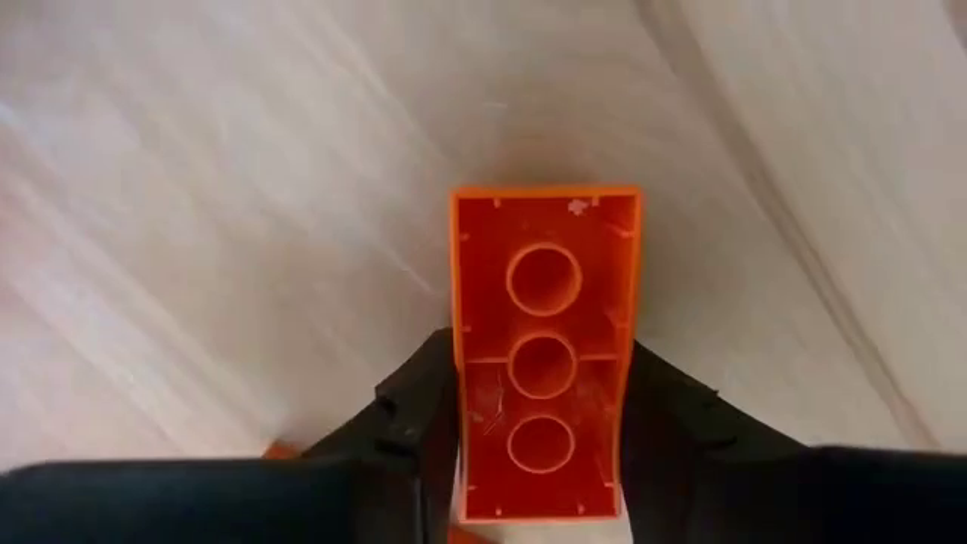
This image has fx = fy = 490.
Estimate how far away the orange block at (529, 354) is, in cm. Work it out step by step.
Physical size ≈ 3.1 cm
Edges: (456, 356), (631, 353)
Size in pixels = sqrt((631 - 456)^2 + (356 - 353)^2) = 175 px
Depth = focal length * physical size / size in pixels = 490 * 3.1 / 175 = 8.7 cm
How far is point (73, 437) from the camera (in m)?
0.115
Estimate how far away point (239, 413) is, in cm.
11.3
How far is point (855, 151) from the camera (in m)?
0.098
